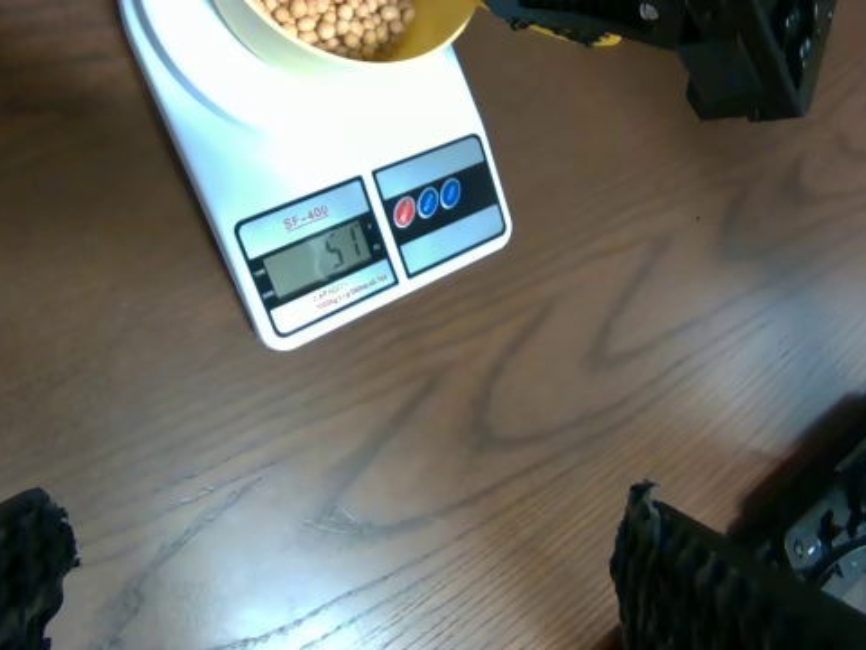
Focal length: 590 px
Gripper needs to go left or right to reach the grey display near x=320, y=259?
From what I can see, left.

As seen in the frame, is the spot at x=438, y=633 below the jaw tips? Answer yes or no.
Yes.

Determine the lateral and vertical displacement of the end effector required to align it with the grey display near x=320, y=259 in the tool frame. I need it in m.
The gripper should go 0.013 m to the left and 0.021 m down.

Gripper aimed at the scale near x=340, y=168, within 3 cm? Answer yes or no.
Yes

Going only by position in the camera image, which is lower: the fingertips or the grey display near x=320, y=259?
In the camera image, the fingertips appear lower than the grey display near x=320, y=259.

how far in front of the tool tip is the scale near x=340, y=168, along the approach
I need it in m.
Estimated 0.208 m.

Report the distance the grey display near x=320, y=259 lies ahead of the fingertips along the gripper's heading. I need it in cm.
18.8 cm from the fingertips.

